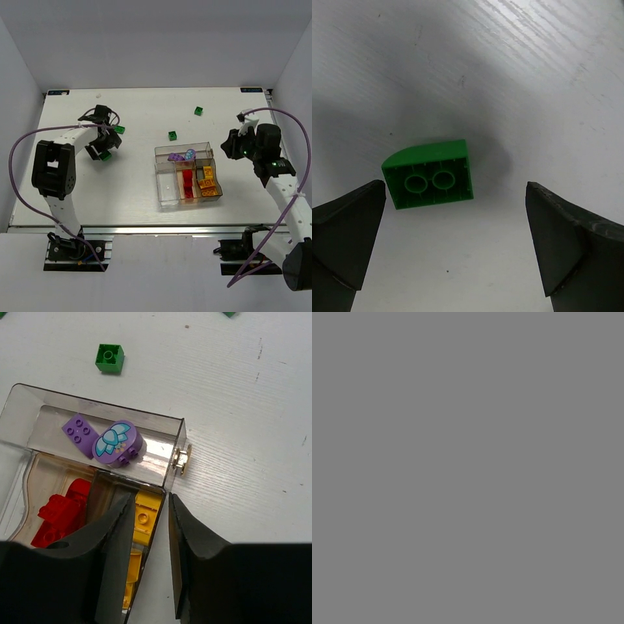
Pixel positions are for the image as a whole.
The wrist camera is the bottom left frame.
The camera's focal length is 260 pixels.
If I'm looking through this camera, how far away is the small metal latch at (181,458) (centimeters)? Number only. 29.7
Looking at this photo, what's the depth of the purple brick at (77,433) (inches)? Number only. 13.5
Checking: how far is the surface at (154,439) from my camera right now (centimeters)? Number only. 34.5
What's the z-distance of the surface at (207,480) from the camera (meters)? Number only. 0.323
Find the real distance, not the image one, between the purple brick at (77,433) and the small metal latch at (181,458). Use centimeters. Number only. 14.7
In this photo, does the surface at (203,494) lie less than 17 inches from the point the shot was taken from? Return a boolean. true
